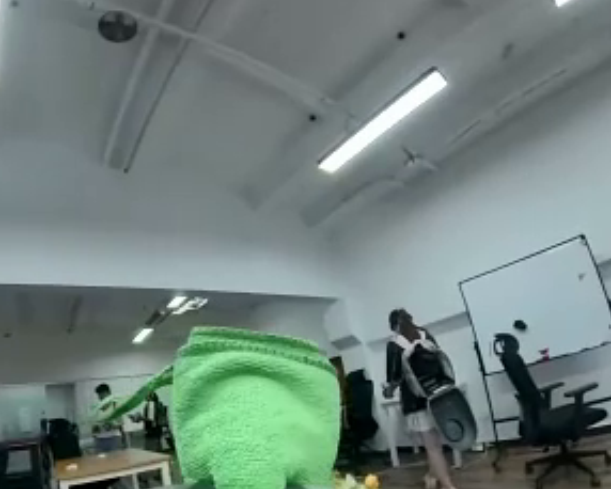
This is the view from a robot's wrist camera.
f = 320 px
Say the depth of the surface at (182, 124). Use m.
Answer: 2.71 m.
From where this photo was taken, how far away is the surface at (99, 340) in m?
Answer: 4.40 m.
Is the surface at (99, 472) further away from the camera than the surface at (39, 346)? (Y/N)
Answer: N.
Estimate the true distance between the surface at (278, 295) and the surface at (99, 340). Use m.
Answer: 3.35 m.
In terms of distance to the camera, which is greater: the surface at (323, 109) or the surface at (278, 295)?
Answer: The surface at (278, 295).
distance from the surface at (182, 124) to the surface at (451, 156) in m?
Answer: 2.73 m.
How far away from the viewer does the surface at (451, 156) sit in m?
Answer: 3.52 m.
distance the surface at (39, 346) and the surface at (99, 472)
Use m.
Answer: 3.50 m.
